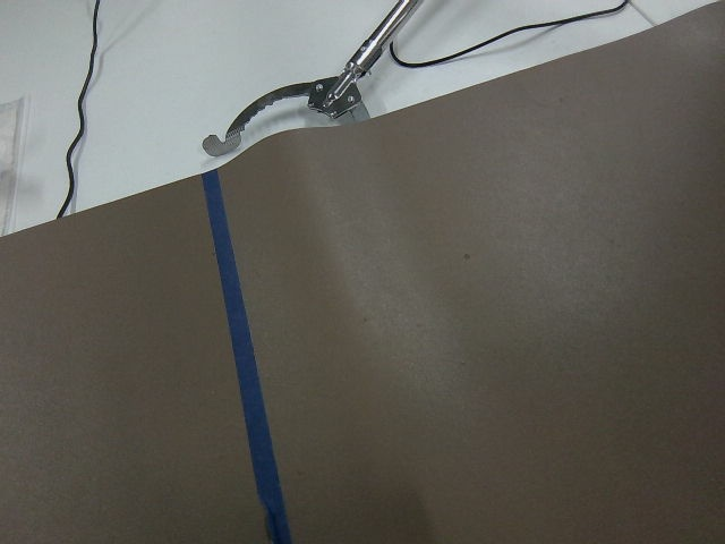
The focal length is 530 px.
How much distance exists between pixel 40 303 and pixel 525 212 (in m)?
0.270

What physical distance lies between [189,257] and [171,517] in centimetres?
13.4

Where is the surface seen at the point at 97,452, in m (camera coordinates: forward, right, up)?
(0.243, -0.123, -0.082)

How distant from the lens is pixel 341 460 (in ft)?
0.739

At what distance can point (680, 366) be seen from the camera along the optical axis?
225mm

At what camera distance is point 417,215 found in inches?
11.27

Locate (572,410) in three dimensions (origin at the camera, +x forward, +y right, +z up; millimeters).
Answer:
(222, 88, -57)

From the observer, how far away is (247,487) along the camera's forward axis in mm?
225

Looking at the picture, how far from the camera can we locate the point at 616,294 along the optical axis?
247 millimetres

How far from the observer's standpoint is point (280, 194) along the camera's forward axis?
1.007ft

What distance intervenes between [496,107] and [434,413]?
0.631 feet

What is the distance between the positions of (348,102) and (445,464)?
1.121 feet

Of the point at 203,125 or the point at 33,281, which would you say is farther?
the point at 203,125

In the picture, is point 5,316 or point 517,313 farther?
point 5,316

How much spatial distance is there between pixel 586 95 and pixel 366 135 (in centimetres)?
13.3

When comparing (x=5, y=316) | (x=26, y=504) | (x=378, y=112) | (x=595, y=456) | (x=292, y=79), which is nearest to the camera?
(x=595, y=456)

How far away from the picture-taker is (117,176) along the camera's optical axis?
491mm

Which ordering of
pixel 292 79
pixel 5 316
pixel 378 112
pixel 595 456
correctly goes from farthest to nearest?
1. pixel 292 79
2. pixel 378 112
3. pixel 5 316
4. pixel 595 456

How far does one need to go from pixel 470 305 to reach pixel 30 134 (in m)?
0.509

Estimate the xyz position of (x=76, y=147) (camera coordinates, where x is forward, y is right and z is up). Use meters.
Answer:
(0.518, -0.282, 0.125)

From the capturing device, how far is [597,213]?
0.889 ft

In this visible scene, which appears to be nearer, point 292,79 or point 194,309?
point 194,309

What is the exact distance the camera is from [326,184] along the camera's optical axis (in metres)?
0.306
